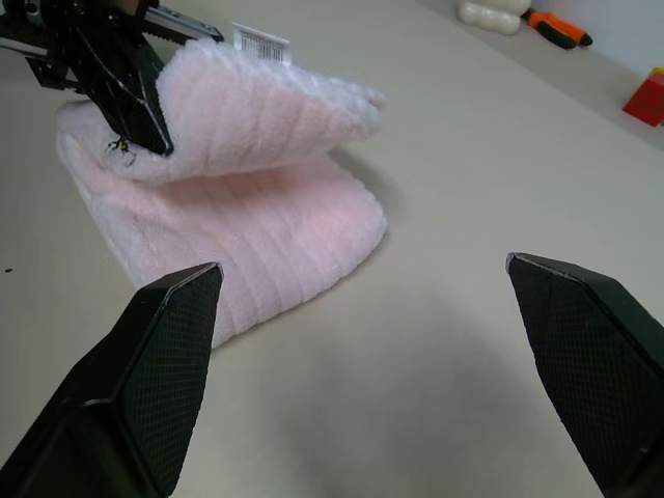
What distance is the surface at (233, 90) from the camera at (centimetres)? Around 14.8 cm
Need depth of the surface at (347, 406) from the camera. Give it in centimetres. Around 17.6 cm
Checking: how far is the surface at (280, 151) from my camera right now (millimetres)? Around 172 mm
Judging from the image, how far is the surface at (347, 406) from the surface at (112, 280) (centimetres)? Around 12.4 cm
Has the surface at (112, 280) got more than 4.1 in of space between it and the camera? Yes
